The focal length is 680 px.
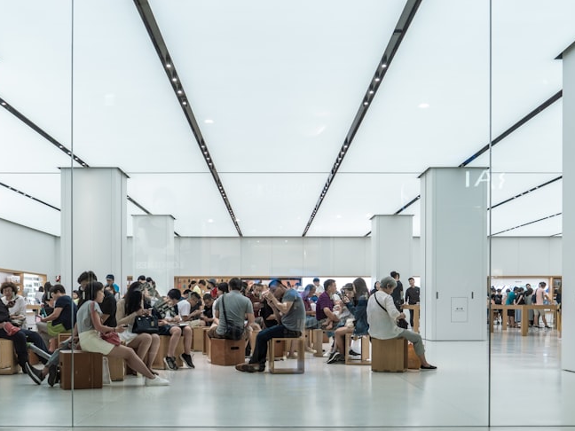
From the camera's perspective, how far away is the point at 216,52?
27.6 ft

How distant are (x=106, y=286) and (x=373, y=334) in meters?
4.05

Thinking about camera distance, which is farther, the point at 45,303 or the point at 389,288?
the point at 389,288

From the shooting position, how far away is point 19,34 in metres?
6.37

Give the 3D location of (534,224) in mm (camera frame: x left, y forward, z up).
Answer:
(-2252, 6224, -85)

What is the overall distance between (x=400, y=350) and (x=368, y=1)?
14.1ft

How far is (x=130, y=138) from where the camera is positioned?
6.97 m

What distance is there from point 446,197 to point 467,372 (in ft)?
5.80

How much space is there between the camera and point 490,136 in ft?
20.9

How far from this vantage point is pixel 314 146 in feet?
24.9

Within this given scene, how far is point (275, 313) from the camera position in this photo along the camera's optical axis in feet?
27.7

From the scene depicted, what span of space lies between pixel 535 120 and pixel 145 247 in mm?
3871

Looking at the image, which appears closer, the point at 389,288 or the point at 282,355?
the point at 389,288

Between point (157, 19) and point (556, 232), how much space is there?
4.66 meters

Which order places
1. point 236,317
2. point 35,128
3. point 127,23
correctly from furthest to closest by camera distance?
point 236,317 > point 127,23 > point 35,128

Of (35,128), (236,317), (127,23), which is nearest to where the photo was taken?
(35,128)

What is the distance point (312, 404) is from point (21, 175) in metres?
3.41

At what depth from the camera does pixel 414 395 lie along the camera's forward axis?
23.1 feet

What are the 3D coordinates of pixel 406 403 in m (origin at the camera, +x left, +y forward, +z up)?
(-1.16, 6.62, -1.83)

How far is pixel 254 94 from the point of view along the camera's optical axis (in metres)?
8.91

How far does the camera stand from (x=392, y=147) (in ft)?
27.1

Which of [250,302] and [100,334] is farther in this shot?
[250,302]

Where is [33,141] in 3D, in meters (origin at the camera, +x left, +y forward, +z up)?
(2.28, 6.06, 0.66)
